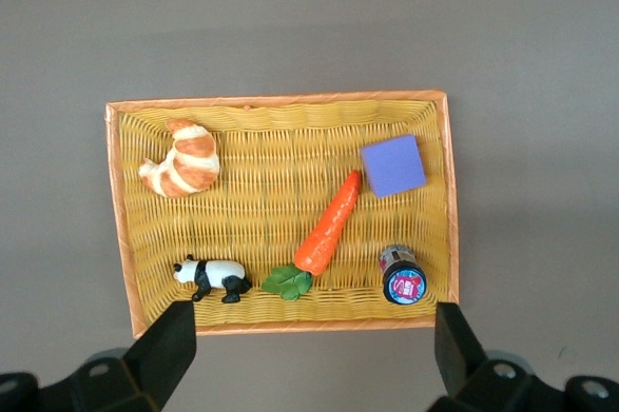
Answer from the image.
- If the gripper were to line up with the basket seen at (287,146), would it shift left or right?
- left
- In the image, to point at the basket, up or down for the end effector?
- up
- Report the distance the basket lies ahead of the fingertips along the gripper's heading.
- 37cm
